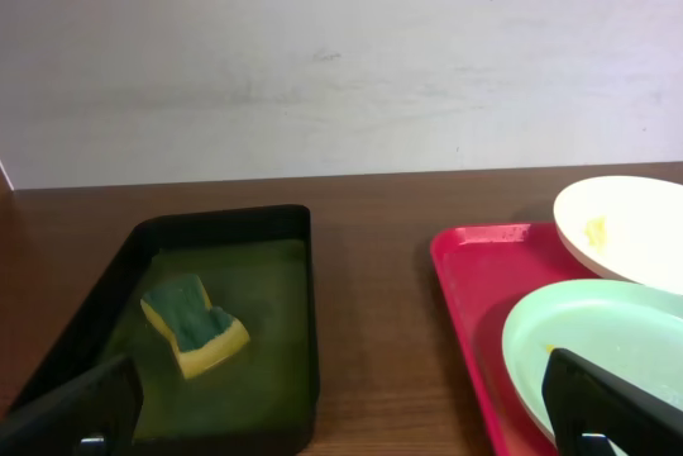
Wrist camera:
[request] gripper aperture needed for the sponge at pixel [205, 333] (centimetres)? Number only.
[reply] 4.4
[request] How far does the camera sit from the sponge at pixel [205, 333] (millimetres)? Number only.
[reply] 311
